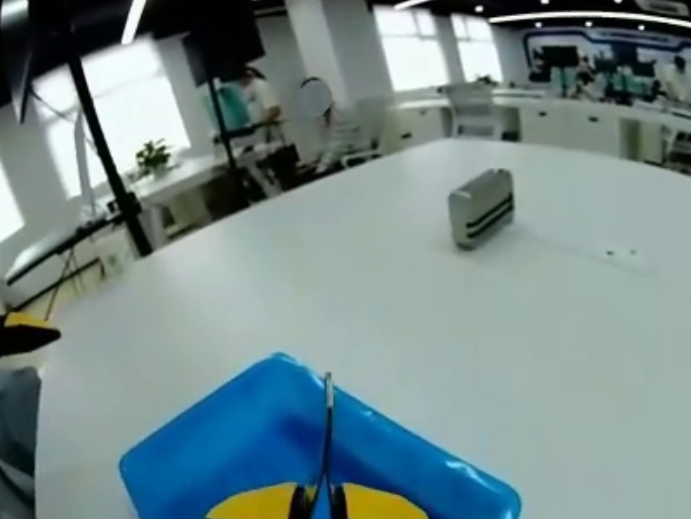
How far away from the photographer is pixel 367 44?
3540mm

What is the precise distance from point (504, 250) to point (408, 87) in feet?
16.836

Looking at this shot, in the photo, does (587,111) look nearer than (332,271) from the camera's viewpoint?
No

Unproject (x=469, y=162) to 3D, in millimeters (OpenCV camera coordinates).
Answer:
(280, -224, 780)

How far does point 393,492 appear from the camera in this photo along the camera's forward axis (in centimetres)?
16.2

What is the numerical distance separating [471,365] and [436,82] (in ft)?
19.012

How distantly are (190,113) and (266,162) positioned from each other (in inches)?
86.16

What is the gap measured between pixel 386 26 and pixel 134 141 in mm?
3625

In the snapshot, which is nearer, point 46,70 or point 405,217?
point 405,217

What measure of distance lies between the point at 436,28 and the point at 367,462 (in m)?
6.307

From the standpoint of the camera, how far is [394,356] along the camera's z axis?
26.8cm

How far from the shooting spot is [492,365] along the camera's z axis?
23.8 cm

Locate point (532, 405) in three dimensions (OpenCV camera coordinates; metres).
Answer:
(0.120, 0.087, 0.198)

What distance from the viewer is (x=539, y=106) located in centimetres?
210.3

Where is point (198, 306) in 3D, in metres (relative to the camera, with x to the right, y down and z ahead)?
(-0.174, 0.053, 0.411)

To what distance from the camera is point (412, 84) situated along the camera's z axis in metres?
4.854

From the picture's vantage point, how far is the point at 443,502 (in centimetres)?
13.1

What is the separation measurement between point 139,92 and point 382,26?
3.274 meters

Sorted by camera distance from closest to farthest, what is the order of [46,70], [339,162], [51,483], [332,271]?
1. [51,483]
2. [332,271]
3. [339,162]
4. [46,70]

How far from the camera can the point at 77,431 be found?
240mm

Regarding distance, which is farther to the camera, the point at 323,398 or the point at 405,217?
the point at 405,217

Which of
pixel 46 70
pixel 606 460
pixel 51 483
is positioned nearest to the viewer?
pixel 606 460

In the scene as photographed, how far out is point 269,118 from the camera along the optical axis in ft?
6.467
